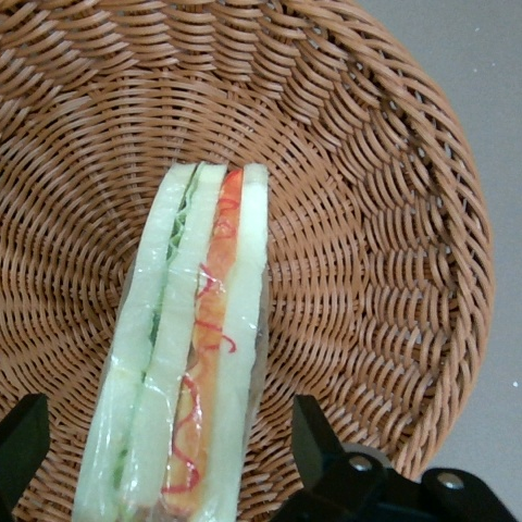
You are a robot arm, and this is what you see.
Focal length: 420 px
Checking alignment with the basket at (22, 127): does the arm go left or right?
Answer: Left.
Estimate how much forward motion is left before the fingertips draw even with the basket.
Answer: 0.070 metres.
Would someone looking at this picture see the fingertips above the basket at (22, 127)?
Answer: No.
